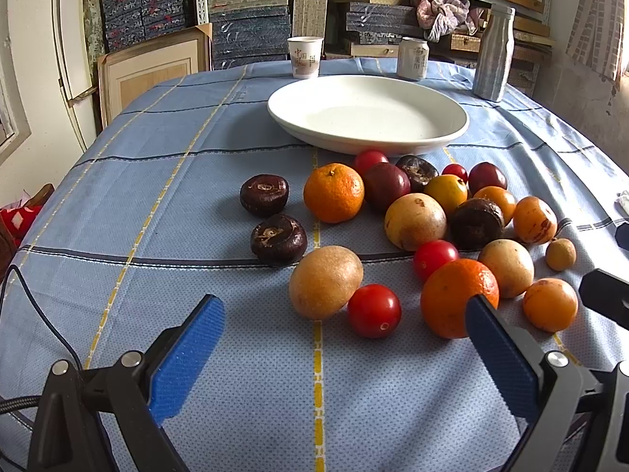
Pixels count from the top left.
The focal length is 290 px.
In the camera image, the round tan fruit seen at (325,279) is absent from which side of the metal bottle seen at (497,45): right or left?
A) left B) right

B

Would the round tan fruit seen at (325,279) have a smaller row number than the can seen at (413,51) in an image array where row 0 is the top?
A) no B) yes

A

If a person looks straight into the lens, is the metal bottle seen at (497,45) on their left side relative to the paper cup seen at (304,49)?
A) yes B) no

A

